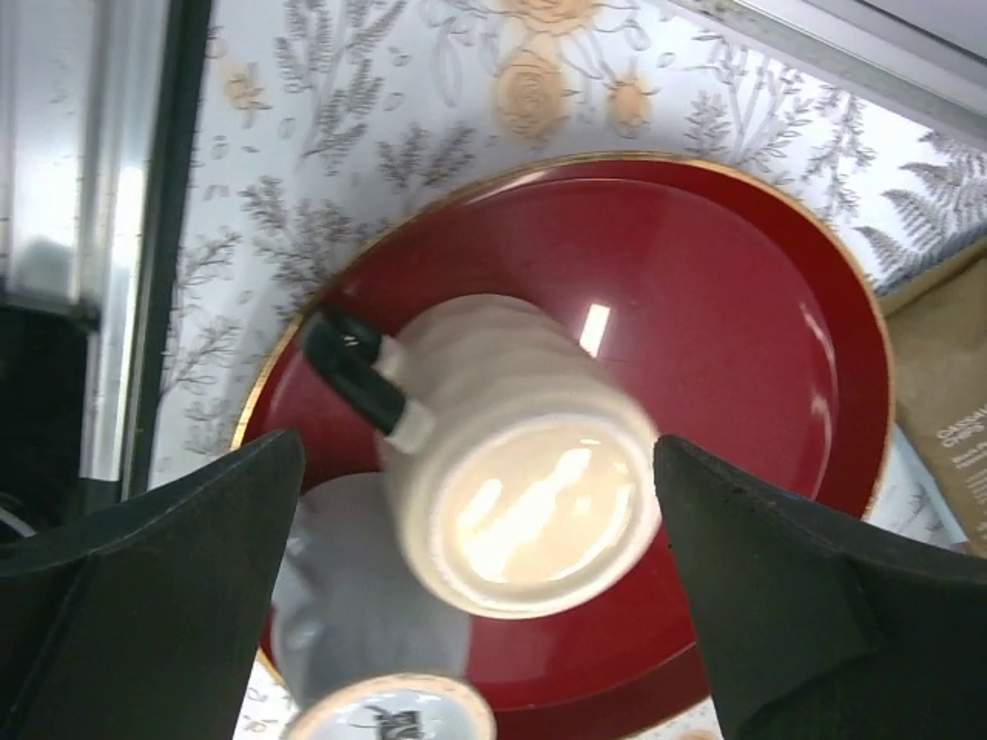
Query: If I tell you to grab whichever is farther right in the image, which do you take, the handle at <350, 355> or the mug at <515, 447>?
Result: The mug
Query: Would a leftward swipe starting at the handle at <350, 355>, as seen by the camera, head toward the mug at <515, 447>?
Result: No
